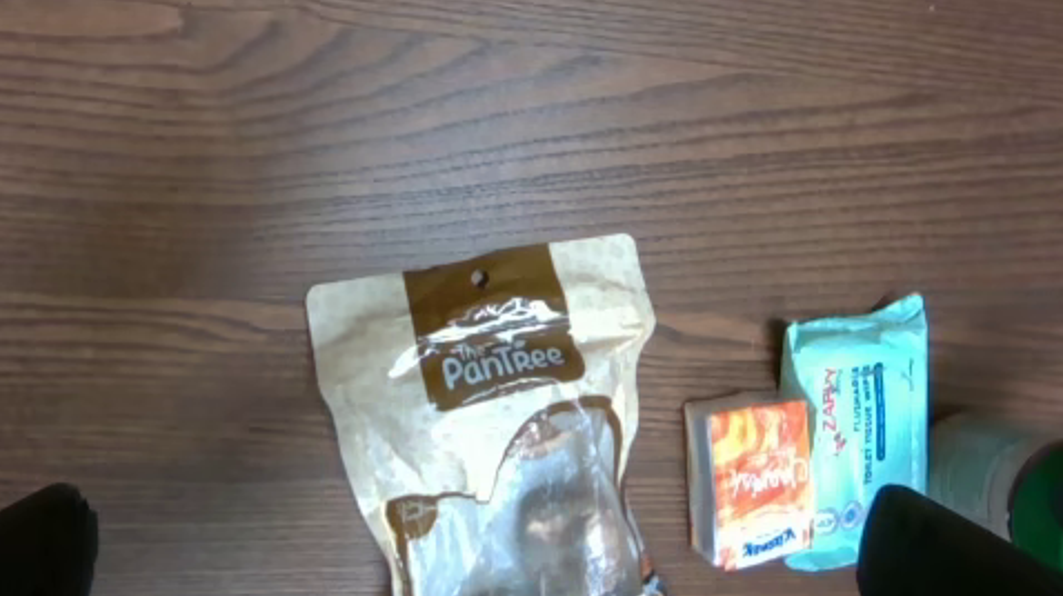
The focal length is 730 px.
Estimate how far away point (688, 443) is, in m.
0.35
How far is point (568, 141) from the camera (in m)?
0.34
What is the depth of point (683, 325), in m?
0.35
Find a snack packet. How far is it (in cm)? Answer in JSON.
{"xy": [474, 350], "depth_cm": 31.0}
